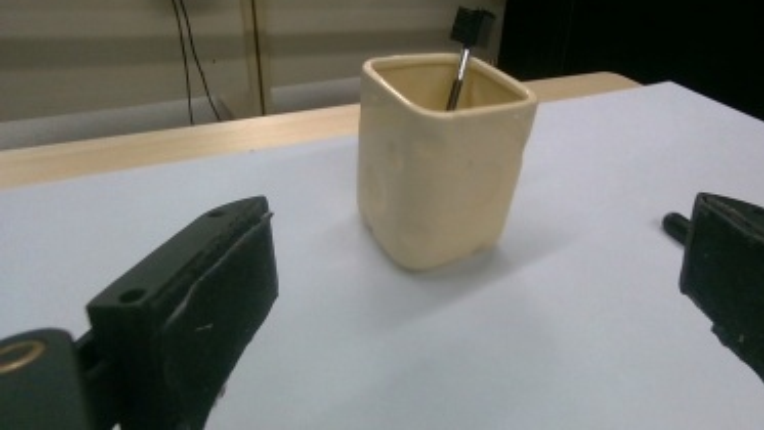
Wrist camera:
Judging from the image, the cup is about 13.4 centimetres long.
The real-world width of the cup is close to 9.5 centimetres.
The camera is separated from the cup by 22.8 centimetres.
